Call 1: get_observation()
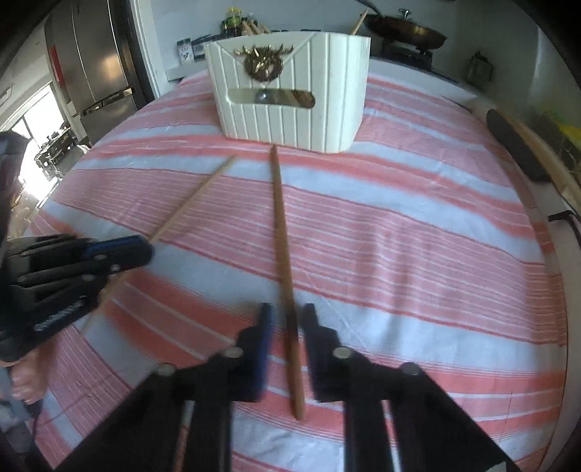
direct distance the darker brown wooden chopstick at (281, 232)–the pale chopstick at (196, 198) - 8.9 centimetres.
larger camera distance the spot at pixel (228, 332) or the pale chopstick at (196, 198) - The pale chopstick at (196, 198).
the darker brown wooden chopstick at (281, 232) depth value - 15.8 centimetres.
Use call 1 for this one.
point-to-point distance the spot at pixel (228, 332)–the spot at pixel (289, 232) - 7.9 centimetres.
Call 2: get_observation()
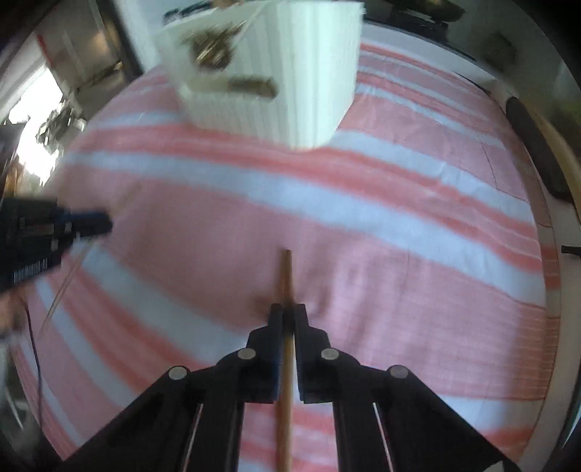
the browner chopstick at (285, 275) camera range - 13.8 centimetres.
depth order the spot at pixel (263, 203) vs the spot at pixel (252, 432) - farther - The spot at pixel (263, 203).
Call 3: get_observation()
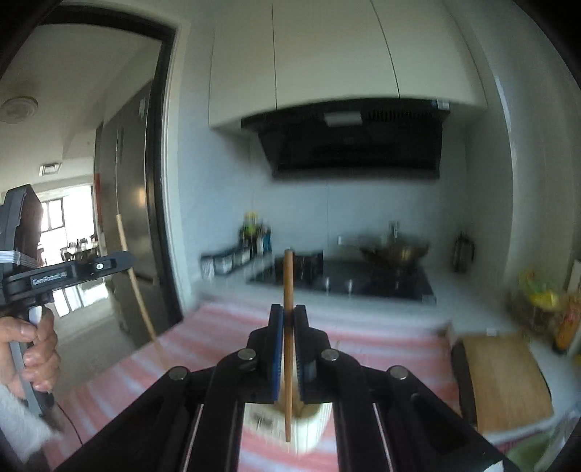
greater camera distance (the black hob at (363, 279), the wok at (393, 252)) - The black hob.
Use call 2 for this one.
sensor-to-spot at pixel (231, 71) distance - 11.9 centimetres.
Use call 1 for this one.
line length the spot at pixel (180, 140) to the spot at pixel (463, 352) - 37.3 centimetres.
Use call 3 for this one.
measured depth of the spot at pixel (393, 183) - 102.9 centimetres.
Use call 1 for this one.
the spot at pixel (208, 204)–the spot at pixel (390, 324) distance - 16.4 centimetres.
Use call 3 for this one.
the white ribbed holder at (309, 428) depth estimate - 25.2 centimetres.
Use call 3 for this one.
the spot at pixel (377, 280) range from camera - 87.1 centimetres.
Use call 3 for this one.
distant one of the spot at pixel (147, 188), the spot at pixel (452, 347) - The spot at pixel (147, 188).
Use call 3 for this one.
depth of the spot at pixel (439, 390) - 34.5 centimetres.
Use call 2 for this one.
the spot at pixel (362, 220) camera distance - 14.9 centimetres.
